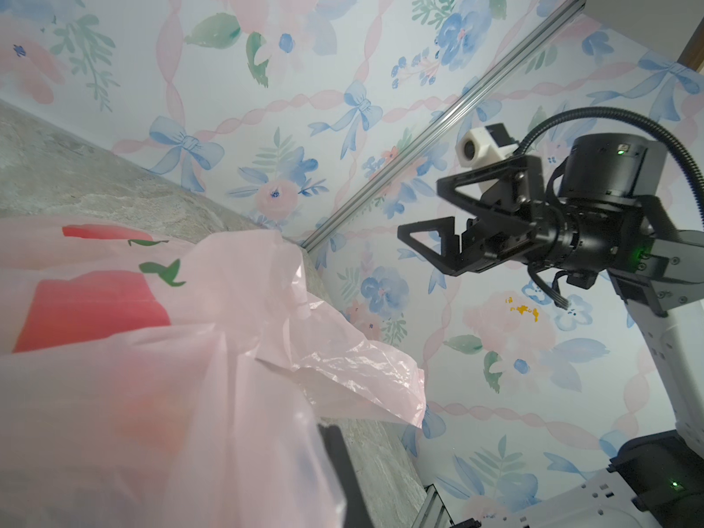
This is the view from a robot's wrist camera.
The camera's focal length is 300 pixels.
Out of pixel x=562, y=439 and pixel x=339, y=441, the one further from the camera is pixel x=562, y=439.
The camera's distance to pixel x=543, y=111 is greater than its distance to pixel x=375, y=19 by 21.1 cm.
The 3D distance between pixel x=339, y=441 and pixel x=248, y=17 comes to 59.8 cm.
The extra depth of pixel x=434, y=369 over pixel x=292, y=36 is 26.0 cm.
